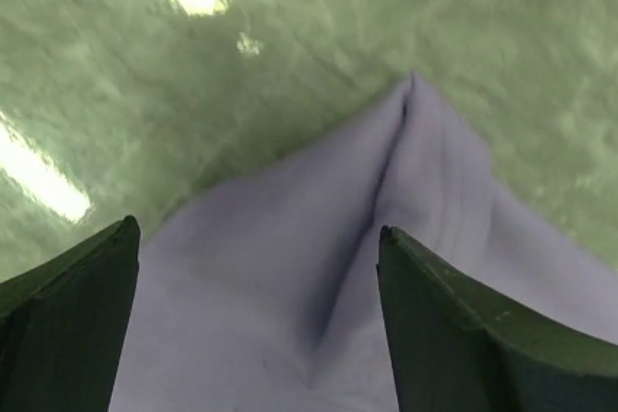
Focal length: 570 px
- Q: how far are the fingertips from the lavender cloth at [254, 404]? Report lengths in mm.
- 108 millimeters
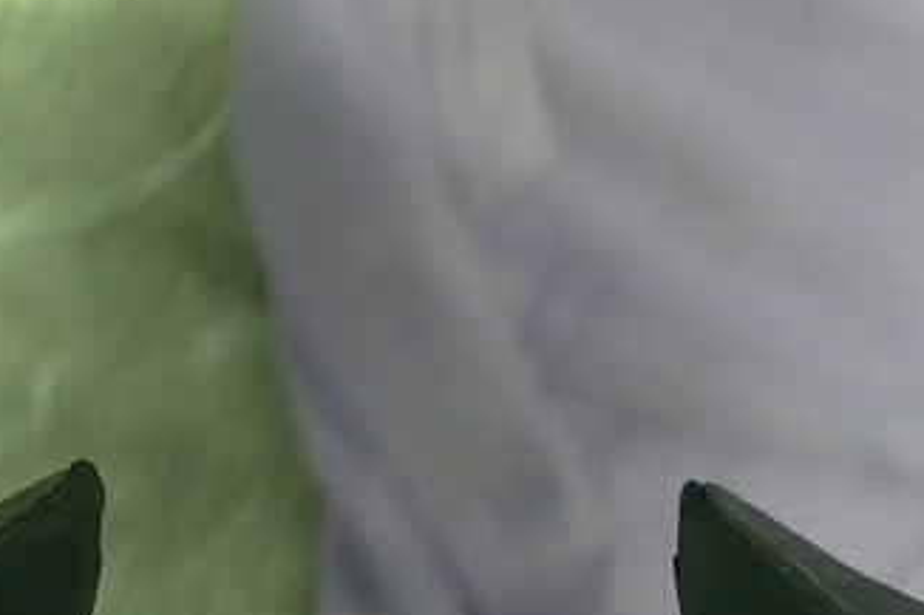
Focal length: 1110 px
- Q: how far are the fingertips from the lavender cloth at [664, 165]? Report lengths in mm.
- 102 millimeters
